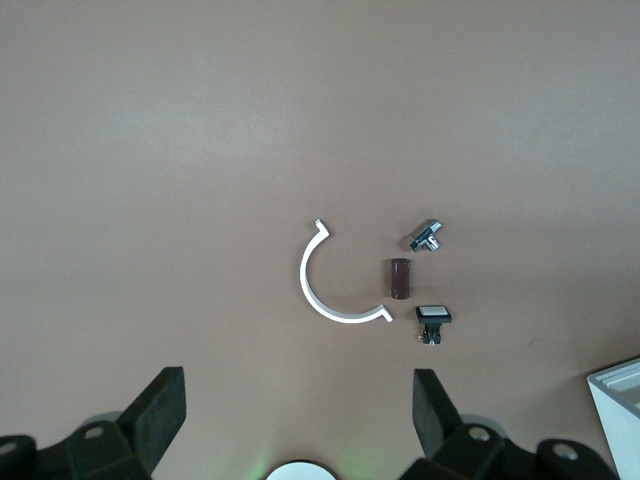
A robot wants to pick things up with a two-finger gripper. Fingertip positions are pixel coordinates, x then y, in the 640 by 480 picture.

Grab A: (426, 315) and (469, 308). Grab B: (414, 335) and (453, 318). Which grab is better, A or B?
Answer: B

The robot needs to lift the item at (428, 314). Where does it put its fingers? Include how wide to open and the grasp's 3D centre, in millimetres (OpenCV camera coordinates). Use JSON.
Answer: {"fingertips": [[406, 323], [458, 315]], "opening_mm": 84, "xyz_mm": [178, 122, 632]}

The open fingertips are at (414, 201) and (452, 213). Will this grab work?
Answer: No

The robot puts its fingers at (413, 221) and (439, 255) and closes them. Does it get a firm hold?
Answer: Yes

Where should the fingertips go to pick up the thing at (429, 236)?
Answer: [[415, 225], [438, 250]]

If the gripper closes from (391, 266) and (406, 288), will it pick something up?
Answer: No

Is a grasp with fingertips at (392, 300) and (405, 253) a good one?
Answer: Yes

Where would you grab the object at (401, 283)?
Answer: [[385, 277], [413, 276]]

